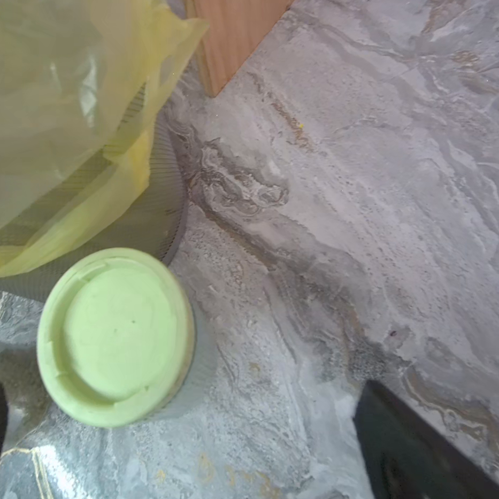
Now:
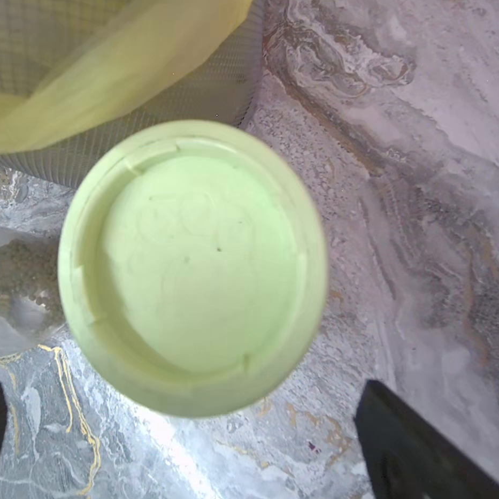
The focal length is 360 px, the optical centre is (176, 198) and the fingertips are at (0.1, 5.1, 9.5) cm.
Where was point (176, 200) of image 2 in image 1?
[108, 295]
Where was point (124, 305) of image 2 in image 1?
[77, 363]
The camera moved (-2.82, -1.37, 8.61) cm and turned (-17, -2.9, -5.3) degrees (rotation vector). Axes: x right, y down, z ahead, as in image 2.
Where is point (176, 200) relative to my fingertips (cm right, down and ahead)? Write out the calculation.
Same point in image 1: (108, 295)
Lens distortion: small
Corrected for the turn = (108, 295) rotated by (17, 2.9, 5.3) degrees = (125, 180)
Disparity in x = 125 − 176 = -51 px
Pixels from centre = 125 − 176 = -51 px
Depth = (focal length × move right − pixels from centre × move ahead) / disparity = (360 × (-2.82) − (-51) × 8.61) / (-51) = (-1015.2 − (-439.11)) / (-51) = -576.09 / (-51) = 11.3 cm
Right of the camera = (x − centre x) × depth / focal length = (176 − 176) × 11.3 / 360 = 0.0 cm
Down from the camera = (y − centre y) × depth / focal length = (200 − 198) × 11.3 / 360 = 0.1 cm
Offset = (right, down, depth) − fingertips = (0.0, 0.1, 11.3) − (0.1, 5.1, 9.5) = (-0.1, -5.0, 1.8) cm
Between the fingers? no
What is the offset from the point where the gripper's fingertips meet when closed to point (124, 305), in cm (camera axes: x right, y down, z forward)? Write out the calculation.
Same point in image 1: (77, 363)
Lens distortion: small, but non-square pixels can throw off triangulation
Depth by eye ≈ 10.8 cm
Right of the camera ≈ -1.5 cm
Down from the camera ≈ 3.0 cm
Offset = (right, down, depth) − fingertips = (-1.5, 3.0, 10.8) − (0.1, 5.1, 9.5) = (-1.6, -2.1, 1.3) cm
Between the fingers? no
